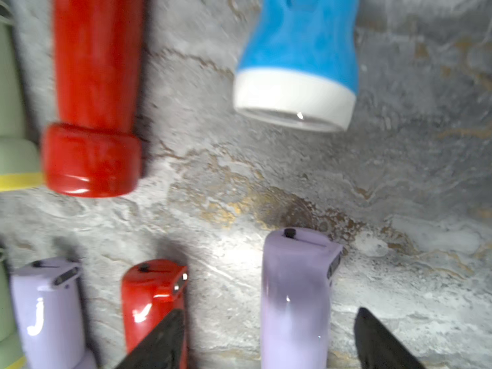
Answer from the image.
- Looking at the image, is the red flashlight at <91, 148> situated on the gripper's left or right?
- left
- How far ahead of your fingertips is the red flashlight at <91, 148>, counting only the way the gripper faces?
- 5.6 centimetres
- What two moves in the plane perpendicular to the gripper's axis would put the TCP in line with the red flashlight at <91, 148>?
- 9.9 centimetres to the left / 5.5 centimetres up
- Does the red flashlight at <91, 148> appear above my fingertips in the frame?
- yes
